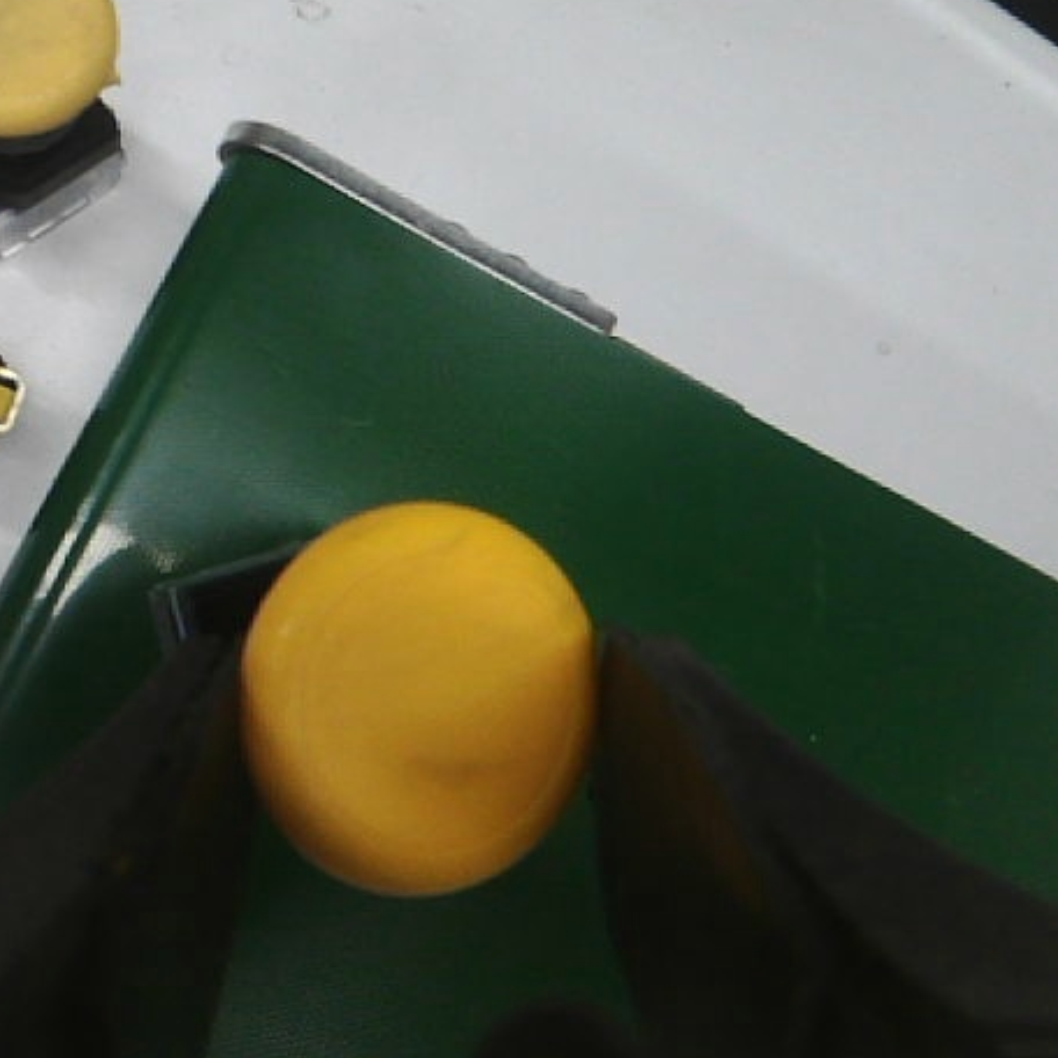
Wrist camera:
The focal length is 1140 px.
1. narrower than 54 mm, the yellow button at (421, 699)? (yes/no)
yes
2. Give me the range from the camera to the yellow button at (421, 699). Roughly is fine. Tell me briefly.
It's roughly 119 mm from the lens.
